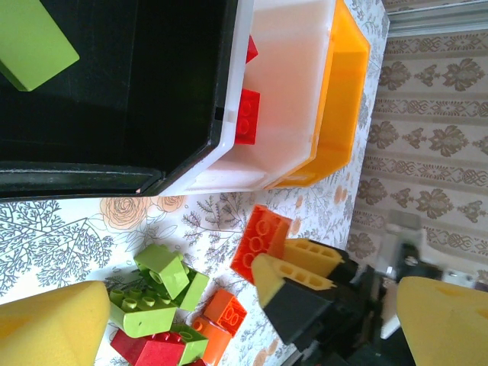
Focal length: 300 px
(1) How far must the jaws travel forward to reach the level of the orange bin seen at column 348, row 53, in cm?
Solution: 30.4 centimeters
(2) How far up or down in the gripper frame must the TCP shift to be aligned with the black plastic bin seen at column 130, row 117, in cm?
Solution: 2.6 centimeters up
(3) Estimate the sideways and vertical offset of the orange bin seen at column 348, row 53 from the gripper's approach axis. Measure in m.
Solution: 0.115 meters right / 0.058 meters up
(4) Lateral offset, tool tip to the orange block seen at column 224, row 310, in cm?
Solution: 2.5 centimeters left
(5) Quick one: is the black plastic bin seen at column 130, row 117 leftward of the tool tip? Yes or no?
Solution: Yes
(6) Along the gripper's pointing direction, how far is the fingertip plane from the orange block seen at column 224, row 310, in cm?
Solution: 14.6 centimeters
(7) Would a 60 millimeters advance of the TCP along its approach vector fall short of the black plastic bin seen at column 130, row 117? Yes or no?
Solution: Yes
